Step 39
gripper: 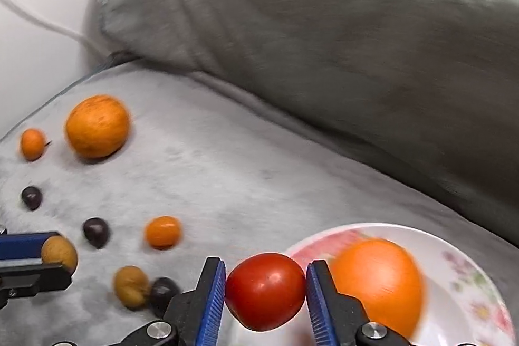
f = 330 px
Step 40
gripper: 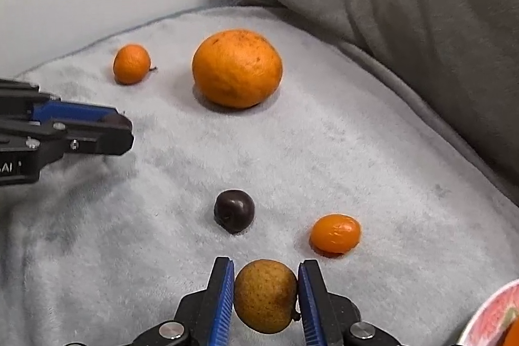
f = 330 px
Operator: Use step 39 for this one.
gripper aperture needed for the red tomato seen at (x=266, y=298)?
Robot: Approx. 3.3 cm.
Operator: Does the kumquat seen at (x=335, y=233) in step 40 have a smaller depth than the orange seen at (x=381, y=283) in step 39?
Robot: No.
